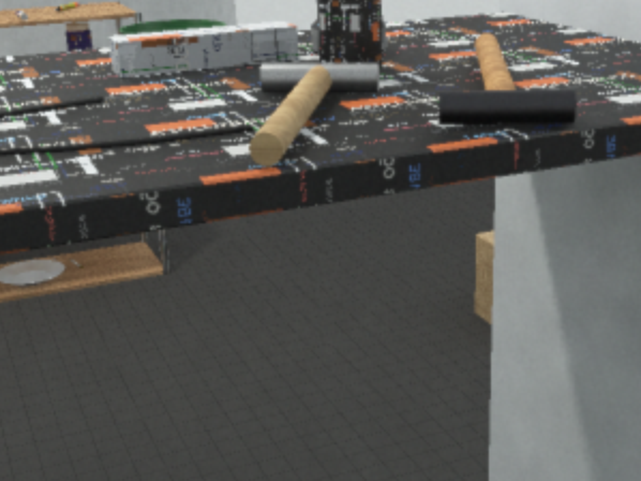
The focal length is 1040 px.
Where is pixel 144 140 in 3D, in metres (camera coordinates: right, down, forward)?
(-0.137, -0.078, 0.832)

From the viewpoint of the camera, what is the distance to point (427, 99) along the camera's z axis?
953mm

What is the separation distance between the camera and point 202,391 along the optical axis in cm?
230.9

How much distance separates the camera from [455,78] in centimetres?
104.2

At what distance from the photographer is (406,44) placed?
1.248 m

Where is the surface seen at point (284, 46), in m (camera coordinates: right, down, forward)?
(-0.039, -0.211, 1.159)

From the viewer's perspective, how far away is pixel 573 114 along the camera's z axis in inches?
32.96

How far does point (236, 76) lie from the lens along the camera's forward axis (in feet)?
3.586

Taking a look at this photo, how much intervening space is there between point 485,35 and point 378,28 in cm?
13.2

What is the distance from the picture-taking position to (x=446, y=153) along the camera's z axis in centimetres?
79.2

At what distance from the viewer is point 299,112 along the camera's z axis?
0.829 m

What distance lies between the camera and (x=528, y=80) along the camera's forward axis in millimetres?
1019

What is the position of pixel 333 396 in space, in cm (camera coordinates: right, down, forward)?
(2.9, 34.0, 226.0)
